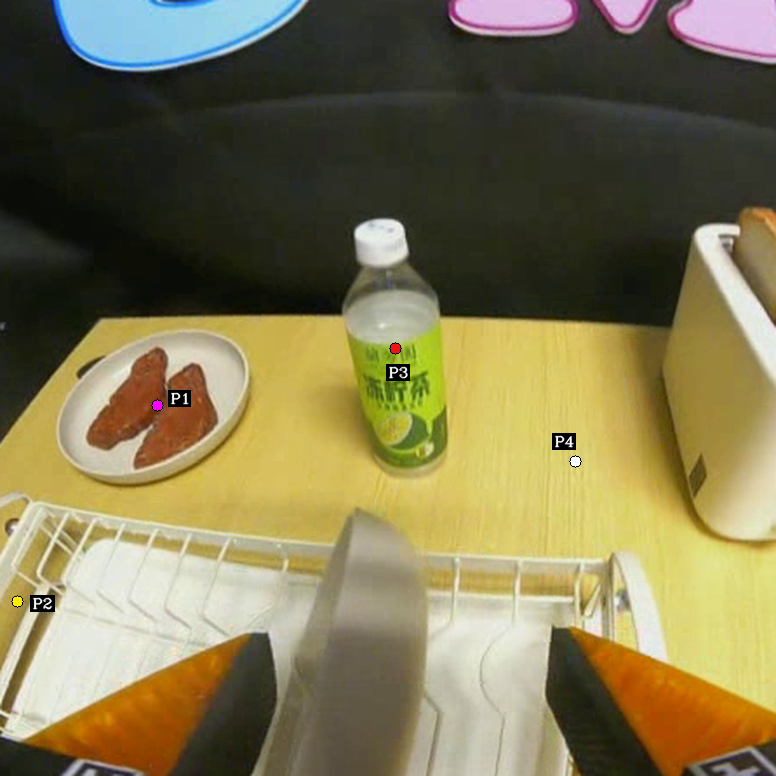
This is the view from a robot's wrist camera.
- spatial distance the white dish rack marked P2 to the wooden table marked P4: 47 centimetres
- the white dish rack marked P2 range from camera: 35 centimetres
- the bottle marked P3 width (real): 6 centimetres
